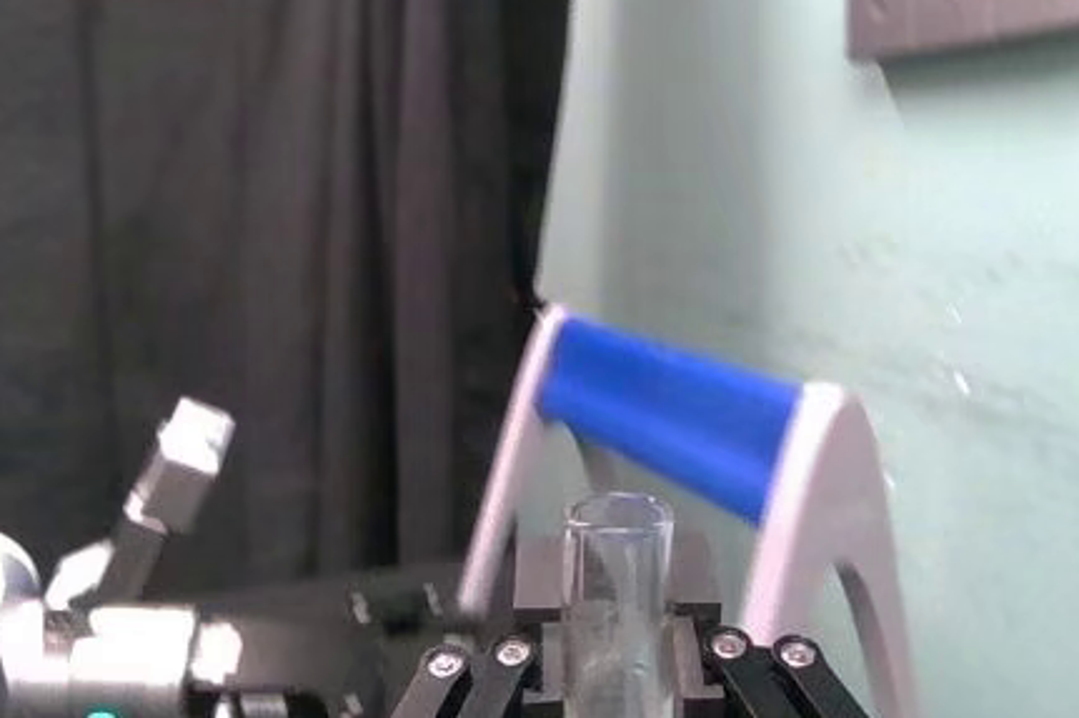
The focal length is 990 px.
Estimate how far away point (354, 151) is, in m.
1.18
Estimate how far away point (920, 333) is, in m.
0.89
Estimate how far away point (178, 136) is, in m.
1.28
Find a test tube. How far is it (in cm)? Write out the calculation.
Pixel: (619, 534)
Opposite edges: (564, 629), (664, 629)
Apparent span = 664 - 564 = 100 px
Actual span ≈ 1.5 cm
Distance from the camera = focal length × actual span / apparent span = 990 × 1.5 / 100 = 14.8 cm
